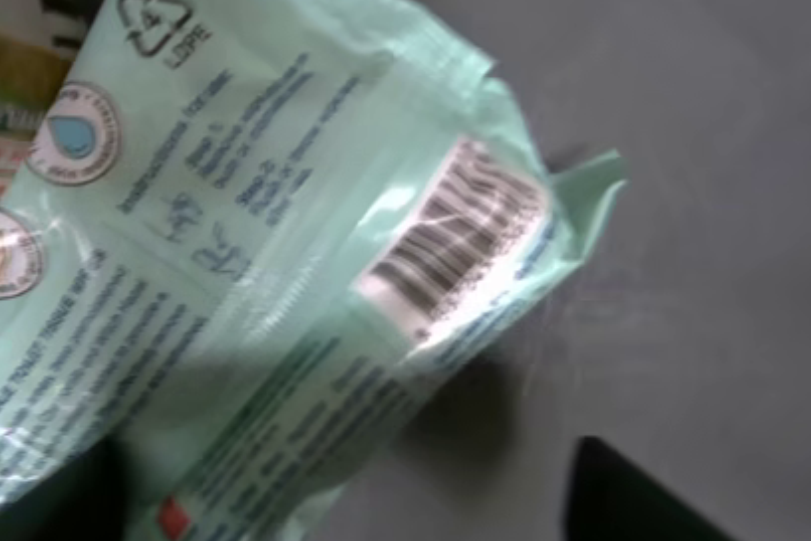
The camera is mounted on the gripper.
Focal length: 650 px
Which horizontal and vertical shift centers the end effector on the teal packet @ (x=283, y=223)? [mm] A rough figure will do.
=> It needs 5 mm left and 39 mm up.
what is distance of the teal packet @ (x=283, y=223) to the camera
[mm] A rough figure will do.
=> About 81 mm from the camera.
